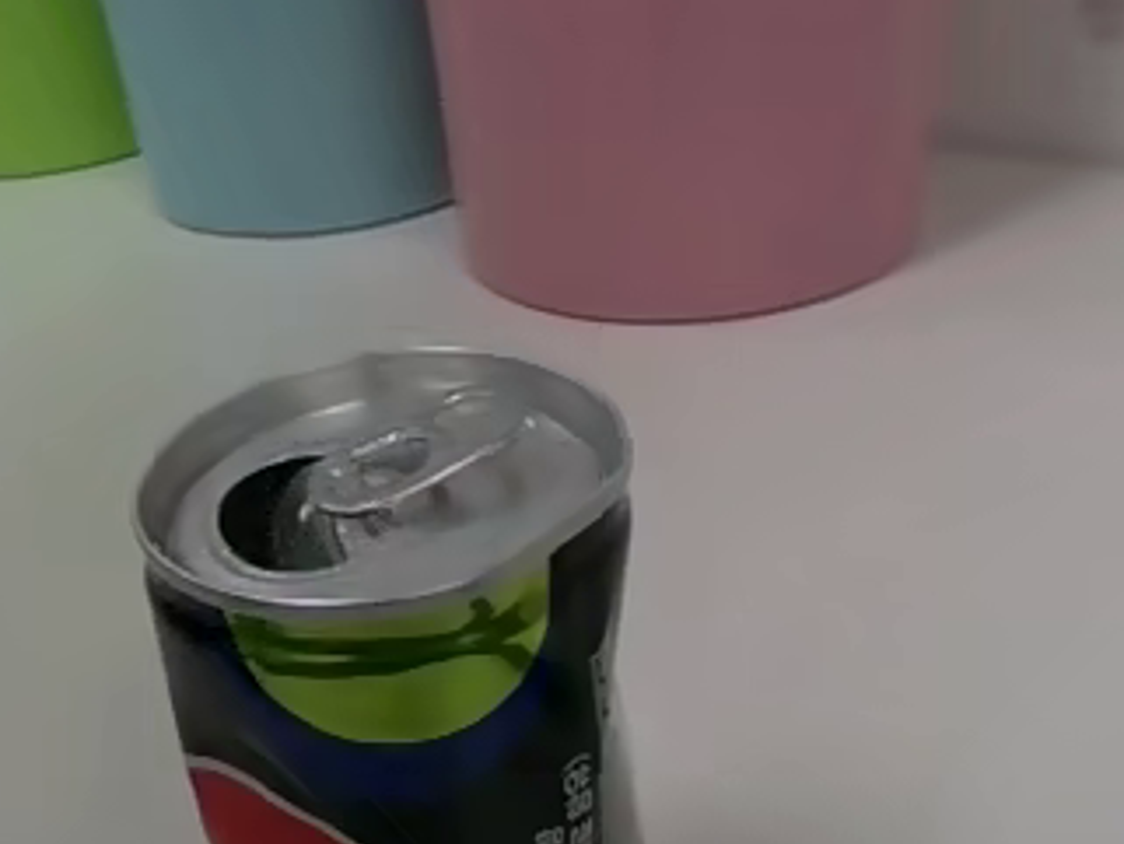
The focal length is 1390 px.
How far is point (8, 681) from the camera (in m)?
0.30
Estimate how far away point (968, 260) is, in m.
0.41
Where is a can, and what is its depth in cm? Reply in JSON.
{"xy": [418, 779], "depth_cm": 13.2}
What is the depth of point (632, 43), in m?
0.36
